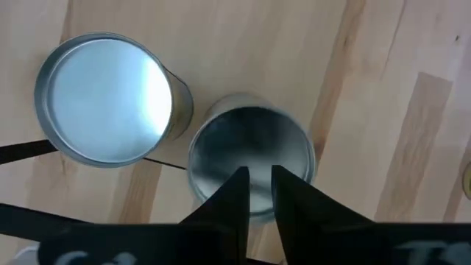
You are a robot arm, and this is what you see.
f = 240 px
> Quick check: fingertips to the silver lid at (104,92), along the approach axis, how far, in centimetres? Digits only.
2.6
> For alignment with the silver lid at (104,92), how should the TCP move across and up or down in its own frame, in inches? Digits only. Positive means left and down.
[3.1, -1.3]
